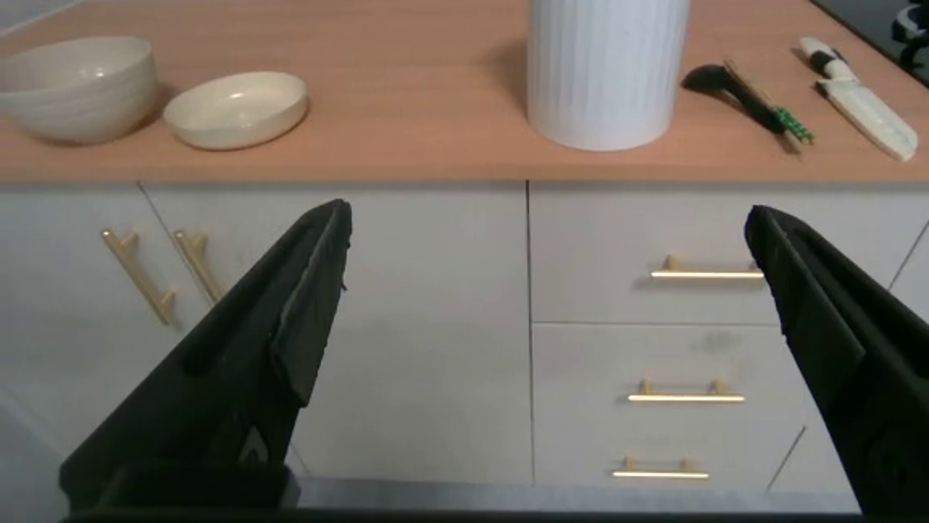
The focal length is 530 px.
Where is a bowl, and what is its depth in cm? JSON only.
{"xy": [245, 108], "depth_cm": 54.0}
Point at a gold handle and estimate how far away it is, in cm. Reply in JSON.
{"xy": [123, 246], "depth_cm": 54.1}
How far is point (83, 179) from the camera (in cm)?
47.1
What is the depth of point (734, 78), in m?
0.520
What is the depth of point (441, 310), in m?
0.593
